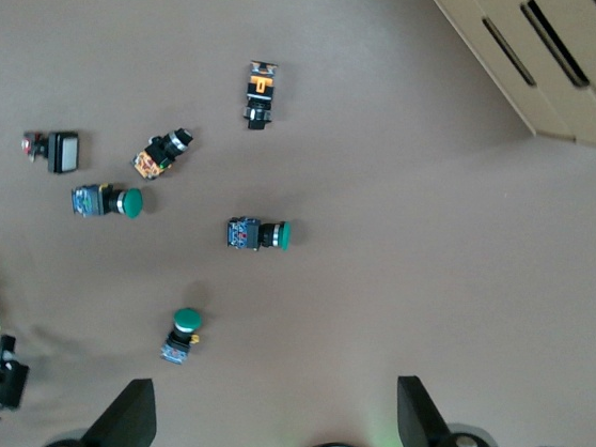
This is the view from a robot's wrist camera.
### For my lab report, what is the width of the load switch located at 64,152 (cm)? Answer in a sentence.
Edge to edge, the load switch located at 64,152 spans 4.4 cm.

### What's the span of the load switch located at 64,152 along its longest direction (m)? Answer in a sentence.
At its longest, the load switch located at 64,152 measures roughly 0.063 m.

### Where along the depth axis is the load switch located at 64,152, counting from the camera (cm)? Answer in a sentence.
Looking through the camera, the load switch located at 64,152 is about 49.9 cm away.

